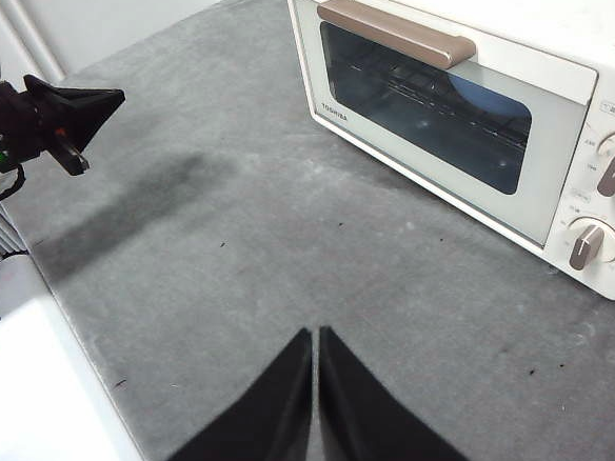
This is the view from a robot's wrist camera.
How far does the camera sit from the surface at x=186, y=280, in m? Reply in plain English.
About 0.465 metres from the camera.
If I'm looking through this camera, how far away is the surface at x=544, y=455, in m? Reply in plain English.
Estimated at 0.319 metres.
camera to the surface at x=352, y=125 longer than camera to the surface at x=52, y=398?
yep
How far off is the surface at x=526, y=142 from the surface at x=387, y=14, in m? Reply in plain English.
~0.138 metres
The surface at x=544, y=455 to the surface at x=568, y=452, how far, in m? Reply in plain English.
0.015 metres
